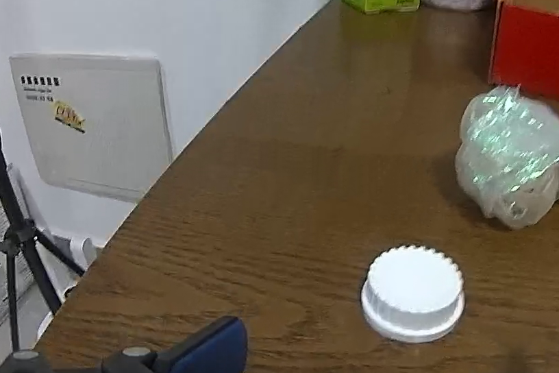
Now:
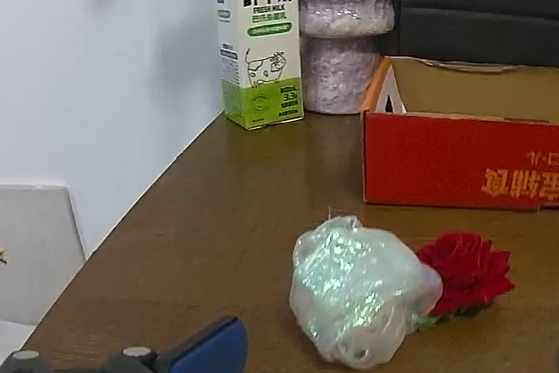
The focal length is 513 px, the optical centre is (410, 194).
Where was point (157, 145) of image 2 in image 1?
[258, 24]
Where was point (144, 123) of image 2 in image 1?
[248, 1]
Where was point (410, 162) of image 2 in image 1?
[536, 53]
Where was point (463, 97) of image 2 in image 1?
out of view
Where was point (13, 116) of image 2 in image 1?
out of view
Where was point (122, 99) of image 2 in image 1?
out of view
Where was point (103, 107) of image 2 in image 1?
out of view
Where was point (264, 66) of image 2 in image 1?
out of view
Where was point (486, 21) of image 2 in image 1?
out of view
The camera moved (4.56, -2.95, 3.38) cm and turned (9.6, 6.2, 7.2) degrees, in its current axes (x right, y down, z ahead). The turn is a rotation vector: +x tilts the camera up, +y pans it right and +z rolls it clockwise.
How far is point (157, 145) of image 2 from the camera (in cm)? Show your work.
Same point in image 1: (258, 24)
Lens distortion: too large to triangulate
Depth ≈ 72.0 cm
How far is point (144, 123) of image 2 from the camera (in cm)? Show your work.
Same point in image 1: (248, 1)
Lens distortion: too large to triangulate
Depth ≈ 70.3 cm
